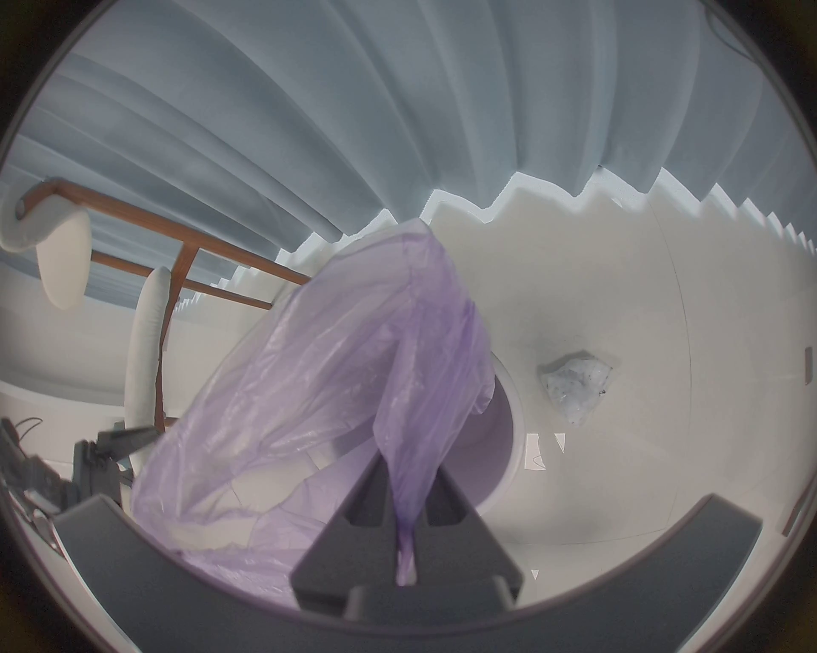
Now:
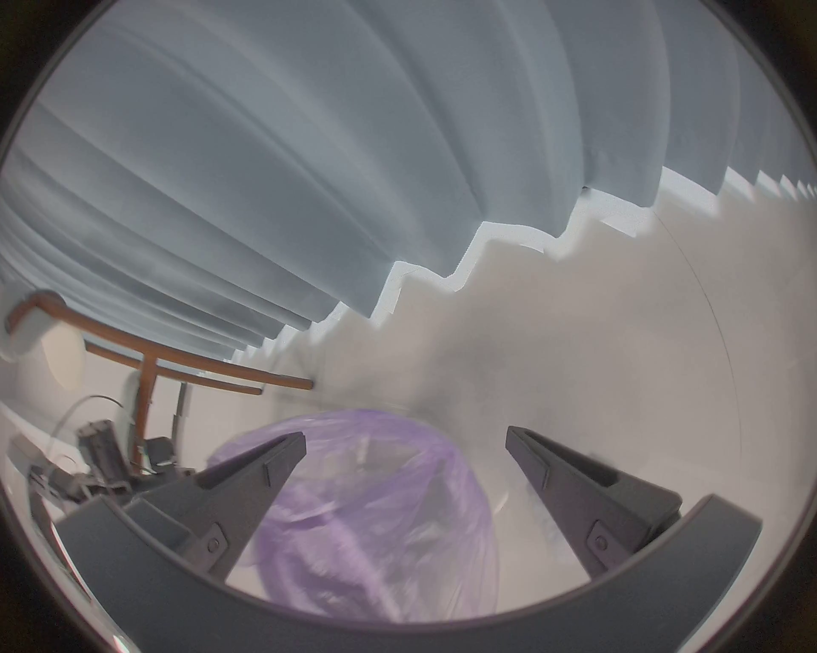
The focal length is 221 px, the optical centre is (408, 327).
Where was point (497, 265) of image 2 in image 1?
[523, 207]
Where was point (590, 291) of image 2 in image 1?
[590, 240]
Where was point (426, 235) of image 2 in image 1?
[482, 170]
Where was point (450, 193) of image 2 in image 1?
[504, 143]
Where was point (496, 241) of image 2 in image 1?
[523, 190]
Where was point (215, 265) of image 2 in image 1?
[271, 162]
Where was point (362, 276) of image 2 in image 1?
[410, 194]
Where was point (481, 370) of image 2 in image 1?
[505, 282]
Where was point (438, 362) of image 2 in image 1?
[471, 273]
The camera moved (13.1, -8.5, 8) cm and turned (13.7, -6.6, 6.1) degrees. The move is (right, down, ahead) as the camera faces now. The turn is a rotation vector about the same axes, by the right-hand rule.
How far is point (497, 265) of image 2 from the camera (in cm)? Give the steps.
In image 1: (523, 207)
Lens distortion: too large to triangulate
Estimated depth: about 38.9 cm
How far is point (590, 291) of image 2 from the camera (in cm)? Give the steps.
In image 1: (590, 240)
Lens distortion: too large to triangulate
Estimated depth: about 28.2 cm
